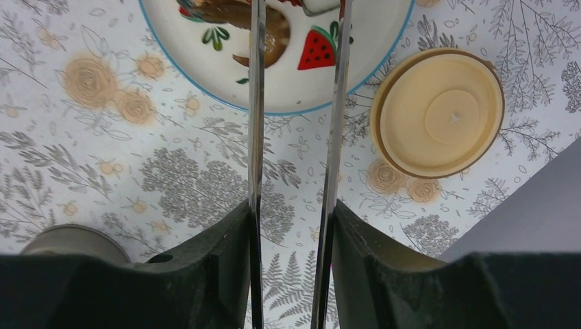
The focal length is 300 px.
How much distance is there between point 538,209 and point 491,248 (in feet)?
0.189

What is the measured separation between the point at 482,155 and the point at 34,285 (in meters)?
0.307

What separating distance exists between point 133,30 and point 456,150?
0.973ft

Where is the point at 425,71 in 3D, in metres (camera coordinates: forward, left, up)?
(0.243, -0.109, 0.079)

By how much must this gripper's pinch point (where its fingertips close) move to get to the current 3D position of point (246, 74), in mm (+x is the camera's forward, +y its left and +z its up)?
(94, 38, 95)

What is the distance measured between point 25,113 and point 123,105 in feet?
0.290

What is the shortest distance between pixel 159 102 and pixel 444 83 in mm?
245

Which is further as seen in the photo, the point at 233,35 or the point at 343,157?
the point at 343,157

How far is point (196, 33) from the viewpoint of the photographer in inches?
9.18

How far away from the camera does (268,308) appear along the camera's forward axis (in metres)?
0.338

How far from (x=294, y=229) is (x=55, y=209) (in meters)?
0.239

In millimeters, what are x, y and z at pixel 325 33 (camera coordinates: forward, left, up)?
(236, -26, 107)

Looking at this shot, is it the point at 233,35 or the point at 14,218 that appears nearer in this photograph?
the point at 233,35

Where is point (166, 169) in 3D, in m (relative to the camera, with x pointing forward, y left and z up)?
(0.280, 0.120, -0.002)

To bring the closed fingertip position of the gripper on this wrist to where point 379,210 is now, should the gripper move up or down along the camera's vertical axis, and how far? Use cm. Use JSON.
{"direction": "down", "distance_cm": 2.4}

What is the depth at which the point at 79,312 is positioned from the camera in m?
0.032

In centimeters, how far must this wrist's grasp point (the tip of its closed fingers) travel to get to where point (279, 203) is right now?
14.6

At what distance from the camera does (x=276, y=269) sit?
1.049 feet

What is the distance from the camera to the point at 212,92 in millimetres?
238

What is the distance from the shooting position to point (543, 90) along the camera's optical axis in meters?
0.263

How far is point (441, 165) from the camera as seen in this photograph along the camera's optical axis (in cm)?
27.3

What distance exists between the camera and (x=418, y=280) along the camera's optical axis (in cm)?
4.3

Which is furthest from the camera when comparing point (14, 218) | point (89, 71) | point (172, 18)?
point (14, 218)

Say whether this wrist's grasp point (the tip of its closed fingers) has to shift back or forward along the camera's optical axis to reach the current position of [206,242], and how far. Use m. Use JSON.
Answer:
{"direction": "back", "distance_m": 0.061}

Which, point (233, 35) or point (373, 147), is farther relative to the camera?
point (373, 147)

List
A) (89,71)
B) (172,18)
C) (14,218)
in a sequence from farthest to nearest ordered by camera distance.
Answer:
(14,218) → (89,71) → (172,18)

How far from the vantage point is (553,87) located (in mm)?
262
